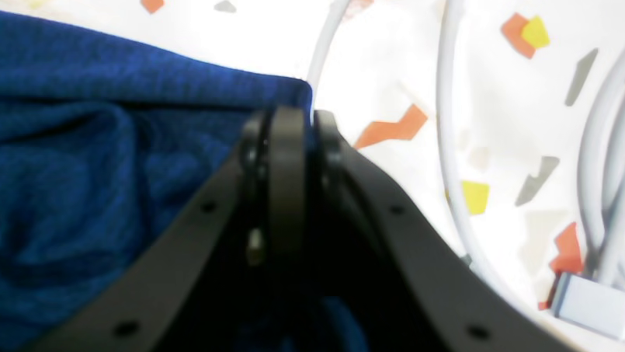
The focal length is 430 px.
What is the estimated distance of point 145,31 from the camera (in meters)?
0.110

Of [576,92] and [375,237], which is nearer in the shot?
[375,237]

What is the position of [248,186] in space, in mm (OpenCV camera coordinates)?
(-14, 2, 92)

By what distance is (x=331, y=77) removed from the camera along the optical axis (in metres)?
0.113

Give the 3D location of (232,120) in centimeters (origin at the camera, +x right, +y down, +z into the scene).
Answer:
(-2.1, -1.4, 10.9)

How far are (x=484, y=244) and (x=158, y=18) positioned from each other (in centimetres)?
10.7

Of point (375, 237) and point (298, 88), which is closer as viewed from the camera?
point (375, 237)

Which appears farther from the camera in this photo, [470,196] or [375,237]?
[470,196]

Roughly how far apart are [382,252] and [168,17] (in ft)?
0.268

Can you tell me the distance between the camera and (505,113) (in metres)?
0.117

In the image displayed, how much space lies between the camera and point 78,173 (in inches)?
4.04

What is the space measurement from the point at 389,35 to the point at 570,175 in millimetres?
63

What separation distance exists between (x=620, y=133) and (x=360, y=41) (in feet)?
0.248

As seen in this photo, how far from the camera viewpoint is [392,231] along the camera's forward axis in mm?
77

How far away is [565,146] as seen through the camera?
11.8 cm

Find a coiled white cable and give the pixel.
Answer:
(610, 155)

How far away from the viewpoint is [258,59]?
0.112 m

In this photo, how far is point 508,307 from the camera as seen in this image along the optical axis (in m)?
0.062
